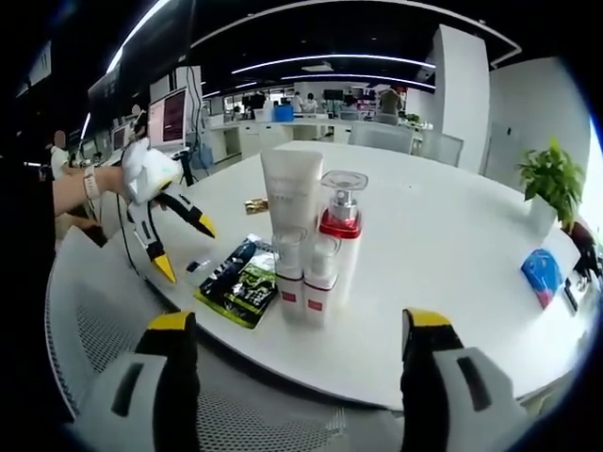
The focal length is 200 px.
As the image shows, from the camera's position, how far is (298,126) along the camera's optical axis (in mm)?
2961

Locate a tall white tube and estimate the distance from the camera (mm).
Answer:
(290, 193), 172 mm

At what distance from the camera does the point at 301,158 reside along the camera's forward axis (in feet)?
0.51

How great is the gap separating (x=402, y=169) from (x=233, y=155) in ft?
11.53

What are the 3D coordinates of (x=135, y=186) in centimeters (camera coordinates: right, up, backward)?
(-20.8, 4.9, -18.4)

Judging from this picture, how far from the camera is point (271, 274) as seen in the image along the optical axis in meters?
0.28

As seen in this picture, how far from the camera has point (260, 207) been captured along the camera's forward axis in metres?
0.46

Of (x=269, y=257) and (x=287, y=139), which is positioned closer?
(x=269, y=257)

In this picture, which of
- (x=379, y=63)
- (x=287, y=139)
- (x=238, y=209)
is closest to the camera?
(x=238, y=209)

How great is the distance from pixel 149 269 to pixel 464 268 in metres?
0.58

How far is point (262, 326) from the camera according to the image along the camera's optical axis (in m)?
0.21

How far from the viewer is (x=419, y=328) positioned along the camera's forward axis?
0.247ft

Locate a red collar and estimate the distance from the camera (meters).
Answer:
(339, 226), 0.168 meters

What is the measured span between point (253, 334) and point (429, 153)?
6.669ft

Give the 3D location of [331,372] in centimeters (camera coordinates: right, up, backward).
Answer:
(3.3, -15.4, -16.4)

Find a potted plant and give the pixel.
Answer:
[551,174]

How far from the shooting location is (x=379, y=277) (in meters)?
0.27

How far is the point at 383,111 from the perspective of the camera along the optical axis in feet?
10.19

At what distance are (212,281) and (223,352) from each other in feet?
0.37

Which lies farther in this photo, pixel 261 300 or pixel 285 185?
pixel 261 300
